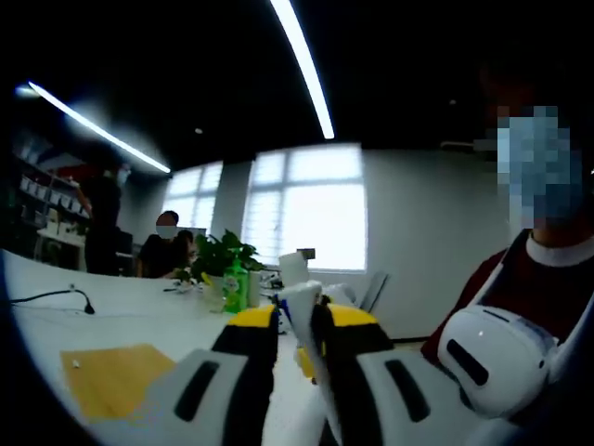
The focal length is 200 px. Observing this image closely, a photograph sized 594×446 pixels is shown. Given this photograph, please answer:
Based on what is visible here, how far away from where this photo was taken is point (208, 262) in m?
0.844

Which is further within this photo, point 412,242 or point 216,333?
point 412,242

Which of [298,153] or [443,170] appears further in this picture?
[298,153]

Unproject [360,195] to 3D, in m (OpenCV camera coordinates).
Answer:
(0.747, -0.330, 2.424)

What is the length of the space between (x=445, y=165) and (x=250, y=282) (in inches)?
110.14

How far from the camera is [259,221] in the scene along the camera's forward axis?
2767 millimetres

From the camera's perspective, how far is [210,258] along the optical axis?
85.0cm

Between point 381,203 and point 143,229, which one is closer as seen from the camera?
point 381,203

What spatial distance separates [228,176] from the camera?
3.159 m

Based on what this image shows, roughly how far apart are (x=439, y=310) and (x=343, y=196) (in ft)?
6.427

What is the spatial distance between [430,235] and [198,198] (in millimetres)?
3792

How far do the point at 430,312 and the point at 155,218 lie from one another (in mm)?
5389

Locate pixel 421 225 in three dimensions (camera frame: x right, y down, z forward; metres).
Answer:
(1.471, 0.052, 2.081)

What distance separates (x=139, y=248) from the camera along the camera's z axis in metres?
1.464

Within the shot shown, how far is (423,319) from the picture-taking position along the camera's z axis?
5.893ft

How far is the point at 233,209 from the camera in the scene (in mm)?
2939

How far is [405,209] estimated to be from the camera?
86.40 inches
